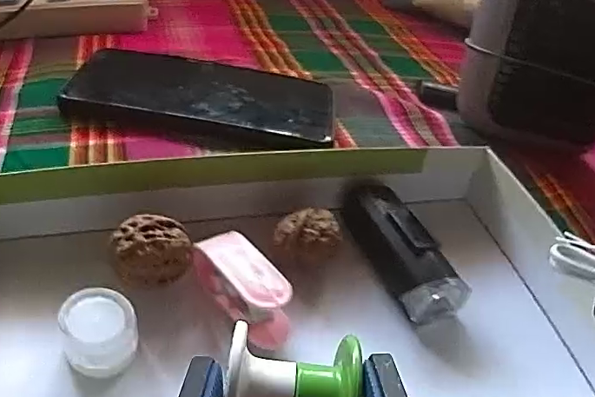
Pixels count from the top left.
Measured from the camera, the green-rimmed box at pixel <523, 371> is 20.3 cm away.
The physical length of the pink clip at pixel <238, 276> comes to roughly 4.6 cm.
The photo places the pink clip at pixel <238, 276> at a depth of 18.7 cm.
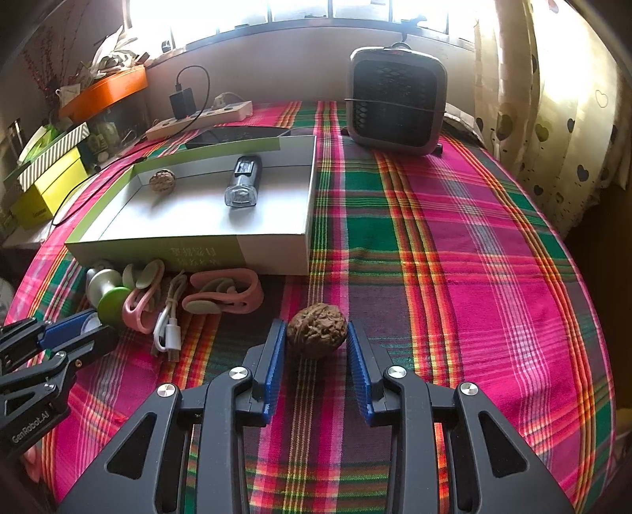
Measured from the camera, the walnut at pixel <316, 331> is 10.7 cm away.
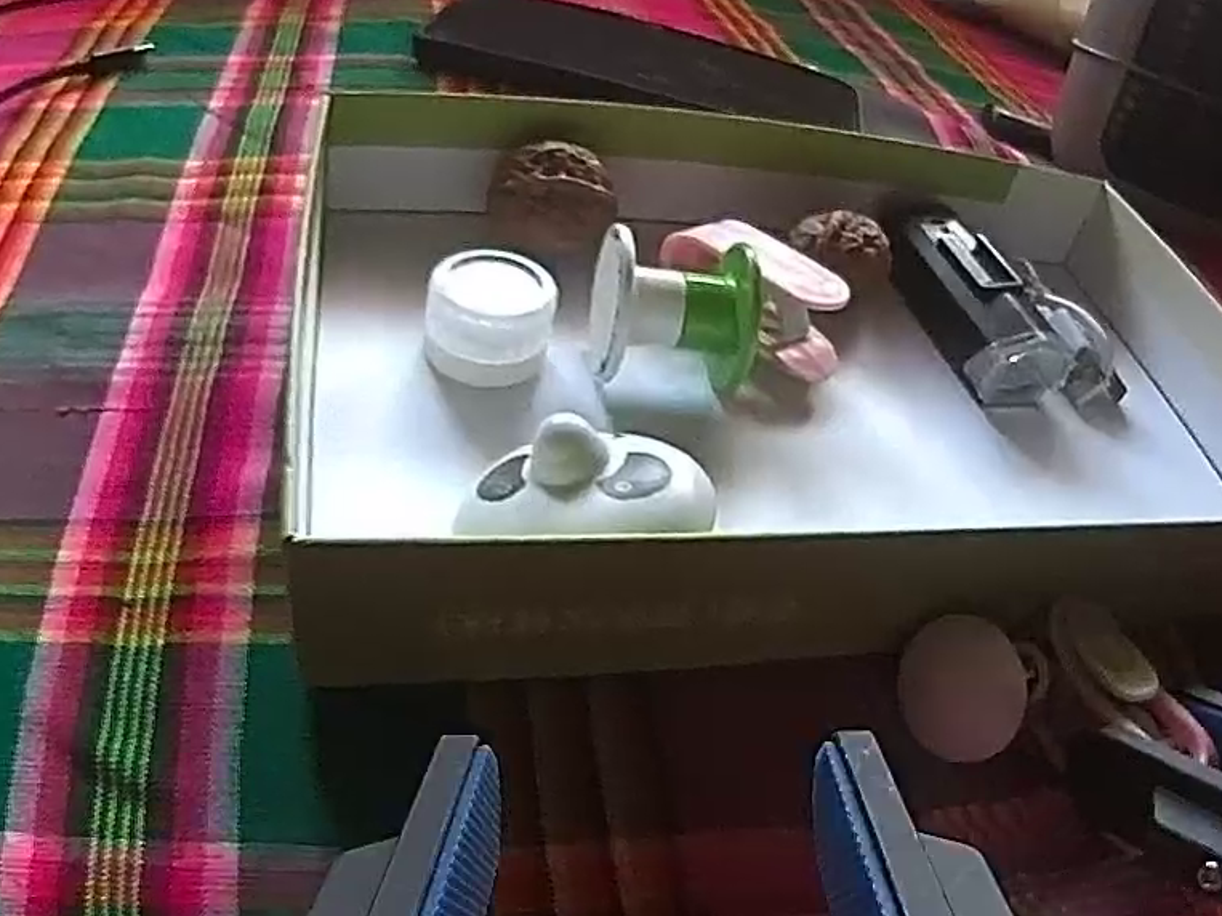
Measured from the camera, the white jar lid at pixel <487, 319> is 19.5 cm away.
